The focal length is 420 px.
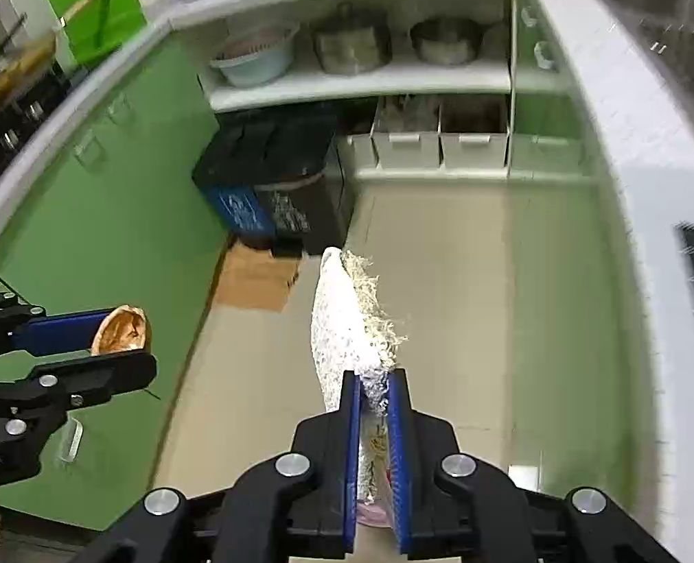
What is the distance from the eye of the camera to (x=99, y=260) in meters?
0.836

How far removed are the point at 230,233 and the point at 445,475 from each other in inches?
55.05

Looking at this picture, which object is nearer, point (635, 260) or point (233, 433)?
point (635, 260)

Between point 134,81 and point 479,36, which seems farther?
point 479,36

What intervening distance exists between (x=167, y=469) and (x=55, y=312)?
1.853 ft

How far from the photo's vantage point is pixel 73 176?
28.90 inches

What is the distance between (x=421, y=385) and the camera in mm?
1017

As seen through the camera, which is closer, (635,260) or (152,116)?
(635,260)

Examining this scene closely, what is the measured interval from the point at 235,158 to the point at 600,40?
98.1 centimetres

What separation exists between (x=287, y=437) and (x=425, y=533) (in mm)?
1030

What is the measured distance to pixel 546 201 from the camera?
1.820ft

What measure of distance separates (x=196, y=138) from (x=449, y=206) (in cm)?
82.2

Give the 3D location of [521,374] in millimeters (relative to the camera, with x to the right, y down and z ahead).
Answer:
(351, 190, 789)

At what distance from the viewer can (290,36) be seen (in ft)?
3.706

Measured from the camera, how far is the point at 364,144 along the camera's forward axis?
1.268m

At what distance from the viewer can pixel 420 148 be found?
1.232 metres

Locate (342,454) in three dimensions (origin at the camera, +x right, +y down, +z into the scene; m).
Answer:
(-0.001, 0.036, 0.083)

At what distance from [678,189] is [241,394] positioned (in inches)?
43.38

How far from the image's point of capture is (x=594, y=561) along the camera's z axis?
46mm

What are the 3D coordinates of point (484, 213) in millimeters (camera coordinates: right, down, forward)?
(432, -215, 1275)

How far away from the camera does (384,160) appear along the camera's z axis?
131.2 centimetres

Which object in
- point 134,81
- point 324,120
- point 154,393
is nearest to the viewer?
point 134,81

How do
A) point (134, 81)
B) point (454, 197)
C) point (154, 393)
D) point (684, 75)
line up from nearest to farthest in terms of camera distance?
point (684, 75) → point (134, 81) → point (154, 393) → point (454, 197)
